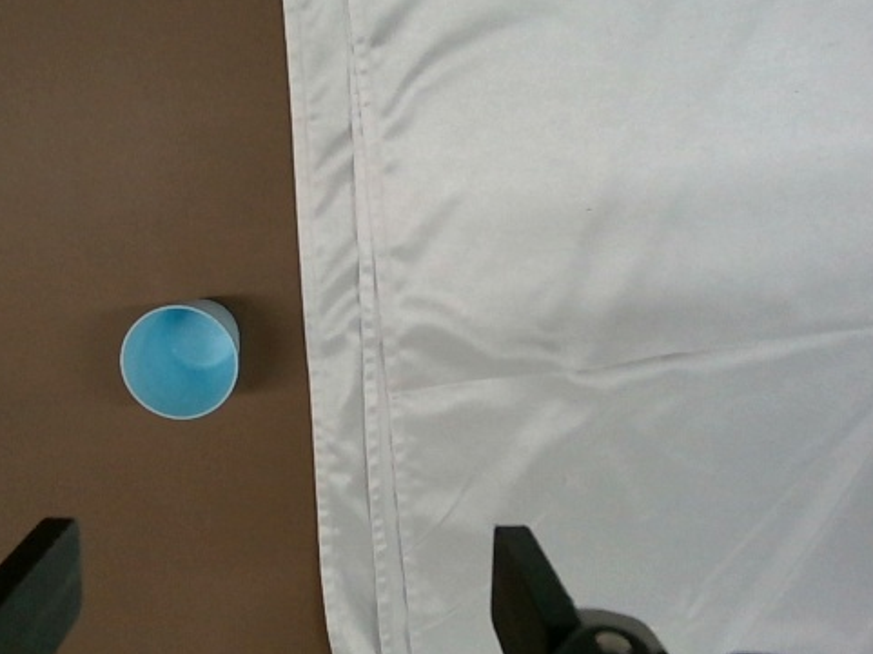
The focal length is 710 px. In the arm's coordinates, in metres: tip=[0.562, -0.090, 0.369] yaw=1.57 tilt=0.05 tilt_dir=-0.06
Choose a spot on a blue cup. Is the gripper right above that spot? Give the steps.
Blue cup: pixel (178, 351)
Going straight down, the gripper lands at: (320, 308)
Offset right in the image ~ -0.110 m
Offset up in the image ~ -0.032 m
Image right, in the arm's axes = (cos(yaw), sin(yaw)) = (cos(1.57), sin(1.57)) = (0.001, 1.000)
Image up, in the arm's axes = (-sin(yaw), cos(yaw)) = (-1.000, 0.001)
Move = offset right * image right + offset up * image up = -0.110 * (0.001, 1.000) + (-0.032) * (-1.000, 0.001) = (0.032, -0.110) m
Goal = tip + move = (0.562, -0.090) + (0.032, -0.110) = (0.594, -0.200) m
Length of the move = sqrt(0.032**2 + (-0.110)**2) = 0.115 m
Lined up (within 0.02 m)? 0.115 >= 0.02, so no
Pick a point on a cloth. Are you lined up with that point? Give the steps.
Cloth: pixel (599, 102)
Going straight down, the gripper lands at: (320, 308)
Offset right in the image ~ 0.206 m
Offset up in the image ~ 0.149 m
Image right, in the arm's axes = (cos(yaw), sin(yaw)) = (cos(1.57), sin(1.57)) = (0.001, 1.000)
Image up, in the arm's axes = (-sin(yaw), cos(yaw)) = (-1.000, 0.001)
Move = offset right * image right + offset up * image up = 0.206 * (0.001, 1.000) + 0.149 * (-1.000, 0.001) = (-0.149, 0.206) m
Goal = tip + move = (0.562, -0.090) + (-0.149, 0.206) = (0.413, 0.116) m
Length of the move = sqrt((-0.149)**2 + 0.206**2) = 0.254 m
Lined up (within 0.02 m)? 0.254 >= 0.02, so no
